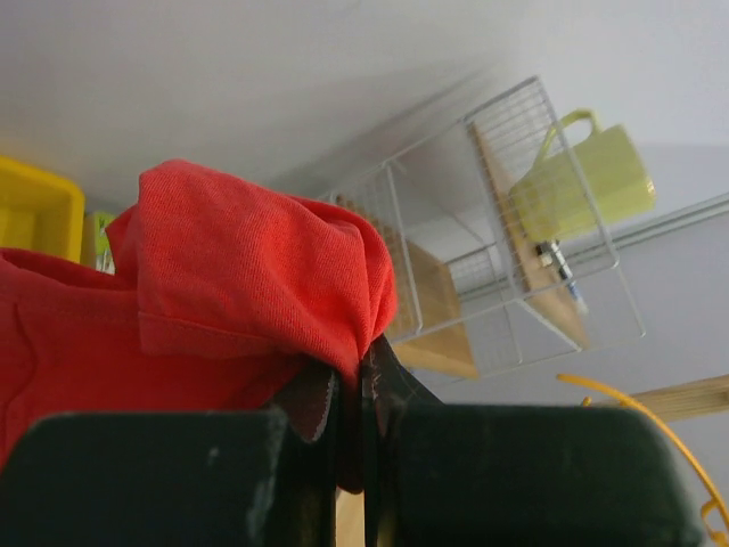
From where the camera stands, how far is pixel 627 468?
3.2 centimetres

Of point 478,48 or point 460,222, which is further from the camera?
point 460,222

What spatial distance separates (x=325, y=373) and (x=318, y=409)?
0.022 meters

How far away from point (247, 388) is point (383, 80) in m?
0.372

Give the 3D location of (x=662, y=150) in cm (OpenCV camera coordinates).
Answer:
(43.7, -18.4, 65.1)

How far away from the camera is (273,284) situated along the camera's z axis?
0.116m

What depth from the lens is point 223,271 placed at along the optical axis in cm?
11.8

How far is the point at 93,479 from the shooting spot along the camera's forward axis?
3.1cm

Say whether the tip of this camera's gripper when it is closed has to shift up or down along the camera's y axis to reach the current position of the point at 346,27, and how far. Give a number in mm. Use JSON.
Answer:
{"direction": "up", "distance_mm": 222}

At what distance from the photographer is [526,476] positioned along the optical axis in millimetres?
31

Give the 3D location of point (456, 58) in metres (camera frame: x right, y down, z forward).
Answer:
(0.085, -0.205, 0.419)

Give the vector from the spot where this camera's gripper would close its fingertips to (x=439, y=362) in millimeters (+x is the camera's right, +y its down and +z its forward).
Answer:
(98, 94, 427)

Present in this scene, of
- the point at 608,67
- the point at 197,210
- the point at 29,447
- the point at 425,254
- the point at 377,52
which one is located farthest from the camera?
the point at 425,254

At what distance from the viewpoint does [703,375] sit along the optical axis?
82.4cm

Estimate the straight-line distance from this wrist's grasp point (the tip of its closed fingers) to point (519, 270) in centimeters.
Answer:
26.5

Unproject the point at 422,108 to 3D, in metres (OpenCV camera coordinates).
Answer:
(0.060, -0.177, 0.472)

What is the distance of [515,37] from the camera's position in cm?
40.9

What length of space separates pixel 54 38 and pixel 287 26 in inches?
6.72

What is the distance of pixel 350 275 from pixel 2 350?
0.369 ft

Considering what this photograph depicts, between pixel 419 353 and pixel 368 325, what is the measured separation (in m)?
0.429

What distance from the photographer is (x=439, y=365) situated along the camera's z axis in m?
0.576

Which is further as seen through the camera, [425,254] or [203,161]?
[425,254]

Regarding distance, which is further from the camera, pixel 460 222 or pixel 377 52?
pixel 460 222

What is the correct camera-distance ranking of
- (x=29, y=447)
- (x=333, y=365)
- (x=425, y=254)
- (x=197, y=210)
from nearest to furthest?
(x=29, y=447) → (x=333, y=365) → (x=197, y=210) → (x=425, y=254)

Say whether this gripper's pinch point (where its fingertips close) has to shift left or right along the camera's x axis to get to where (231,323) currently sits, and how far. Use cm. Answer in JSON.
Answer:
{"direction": "left", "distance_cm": 3.2}

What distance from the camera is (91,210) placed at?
514mm

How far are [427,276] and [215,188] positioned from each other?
1.783ft
